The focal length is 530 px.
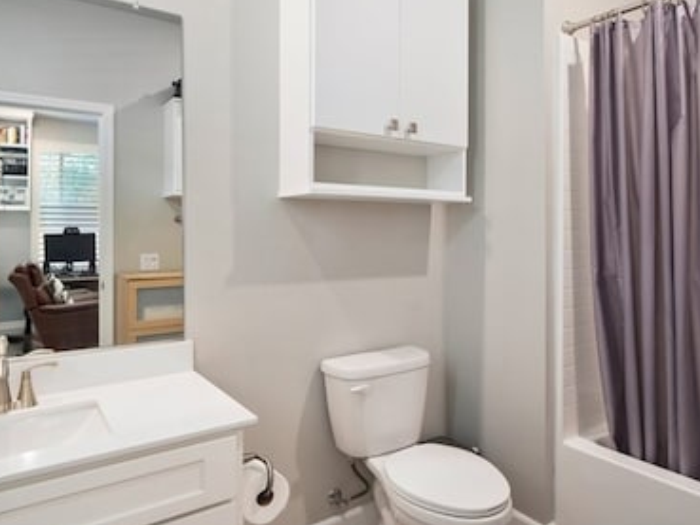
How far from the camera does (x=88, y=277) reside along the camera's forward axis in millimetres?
1634

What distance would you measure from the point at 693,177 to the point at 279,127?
137cm

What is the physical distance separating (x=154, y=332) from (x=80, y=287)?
0.79 ft

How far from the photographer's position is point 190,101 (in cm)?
170

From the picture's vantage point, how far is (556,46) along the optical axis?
1824mm

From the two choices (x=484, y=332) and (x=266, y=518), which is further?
(x=484, y=332)

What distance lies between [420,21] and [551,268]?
102cm

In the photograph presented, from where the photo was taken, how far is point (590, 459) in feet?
5.76

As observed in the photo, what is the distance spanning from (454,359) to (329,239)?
79cm

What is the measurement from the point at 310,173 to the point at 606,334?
1.16m

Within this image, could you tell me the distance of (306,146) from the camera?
5.59 ft

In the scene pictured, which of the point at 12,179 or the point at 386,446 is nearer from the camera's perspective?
the point at 12,179

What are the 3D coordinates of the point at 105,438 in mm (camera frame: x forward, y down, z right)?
(1217, 370, -509)

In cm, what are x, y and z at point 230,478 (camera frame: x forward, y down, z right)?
(131, 50, -27)

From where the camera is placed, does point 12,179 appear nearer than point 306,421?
Yes

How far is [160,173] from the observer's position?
1.69 metres

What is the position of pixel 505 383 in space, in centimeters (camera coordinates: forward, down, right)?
(203, 47, 62)

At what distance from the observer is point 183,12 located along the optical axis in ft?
5.49

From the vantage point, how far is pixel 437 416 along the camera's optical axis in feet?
7.54

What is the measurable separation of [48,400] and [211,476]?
1.74 feet

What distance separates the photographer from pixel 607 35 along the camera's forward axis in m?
1.70
